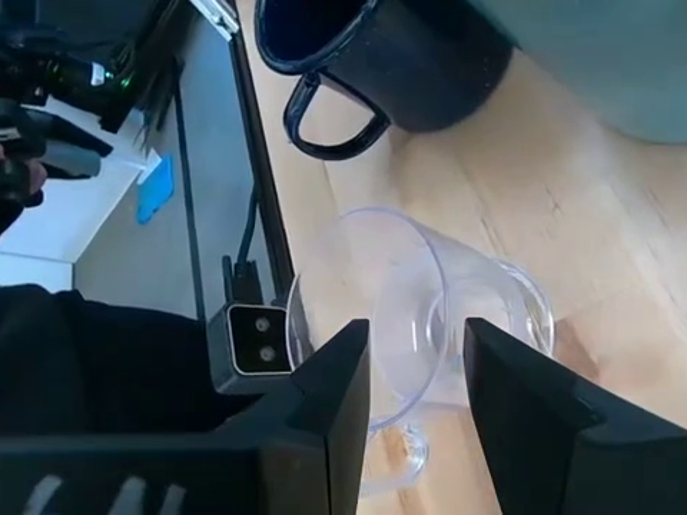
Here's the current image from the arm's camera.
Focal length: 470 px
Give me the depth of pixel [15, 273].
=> The depth is 127.5 inches.
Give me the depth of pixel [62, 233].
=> The depth is 129.1 inches.
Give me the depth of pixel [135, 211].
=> The depth is 115.4 inches.
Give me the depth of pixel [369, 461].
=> The depth is 9.5 inches.
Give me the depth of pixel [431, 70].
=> The depth is 7.9 inches.
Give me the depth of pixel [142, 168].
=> The depth is 122.2 inches.
